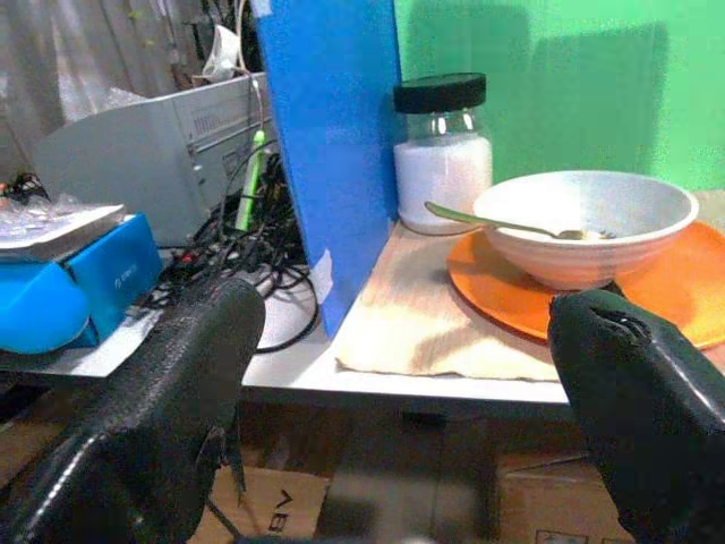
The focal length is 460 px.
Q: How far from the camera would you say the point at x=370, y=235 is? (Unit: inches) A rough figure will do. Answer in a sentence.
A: From the viewpoint of this photo, the point at x=370, y=235 is 17 in away.
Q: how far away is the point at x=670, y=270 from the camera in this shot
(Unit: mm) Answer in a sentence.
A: The camera sees the point at x=670, y=270 at a depth of 356 mm.
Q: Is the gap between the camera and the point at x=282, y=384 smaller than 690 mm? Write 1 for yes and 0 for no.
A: 1
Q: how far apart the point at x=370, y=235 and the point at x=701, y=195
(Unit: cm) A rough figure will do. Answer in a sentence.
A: The straight-line distance between the point at x=370, y=235 and the point at x=701, y=195 is 36 cm.
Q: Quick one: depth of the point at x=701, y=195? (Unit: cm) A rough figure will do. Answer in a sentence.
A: The distance between the lens and the point at x=701, y=195 is 49 cm.
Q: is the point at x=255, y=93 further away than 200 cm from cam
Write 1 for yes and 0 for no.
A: 0
